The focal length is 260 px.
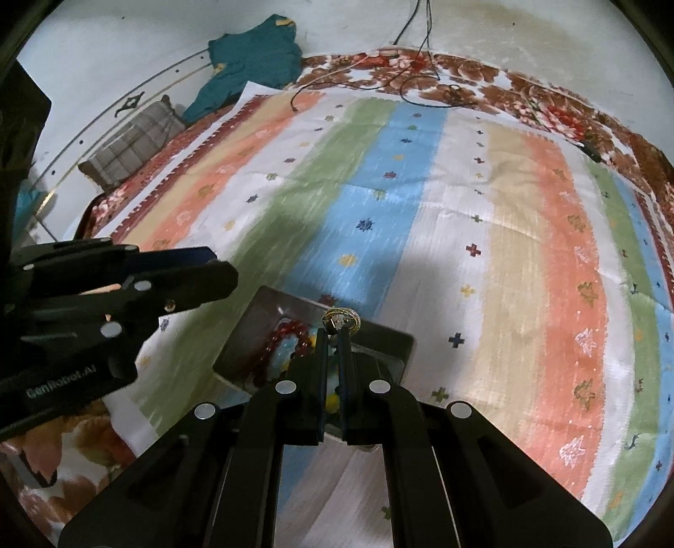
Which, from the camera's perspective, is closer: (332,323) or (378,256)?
(332,323)

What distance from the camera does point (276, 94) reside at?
0.664m

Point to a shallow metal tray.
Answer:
[392,337]

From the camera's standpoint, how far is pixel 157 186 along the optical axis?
0.500 metres

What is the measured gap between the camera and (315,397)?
0.077m

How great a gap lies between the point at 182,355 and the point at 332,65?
0.977 metres

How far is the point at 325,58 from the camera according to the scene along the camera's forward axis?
0.735m

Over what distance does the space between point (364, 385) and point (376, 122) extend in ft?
1.792

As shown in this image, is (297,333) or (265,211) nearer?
(297,333)

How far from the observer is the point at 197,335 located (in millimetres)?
268

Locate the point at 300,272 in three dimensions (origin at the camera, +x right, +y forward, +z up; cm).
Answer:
(-4.2, 30.5, 0.3)

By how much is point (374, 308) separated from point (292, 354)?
0.318 ft

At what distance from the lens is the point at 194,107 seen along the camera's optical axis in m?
0.674

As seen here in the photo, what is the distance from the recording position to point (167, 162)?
1.839 feet

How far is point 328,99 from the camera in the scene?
58.2 centimetres

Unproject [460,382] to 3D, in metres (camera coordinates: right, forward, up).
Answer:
(0.116, 0.208, -0.100)

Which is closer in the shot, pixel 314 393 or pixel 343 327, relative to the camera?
pixel 314 393

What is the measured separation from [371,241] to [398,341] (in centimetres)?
16.2
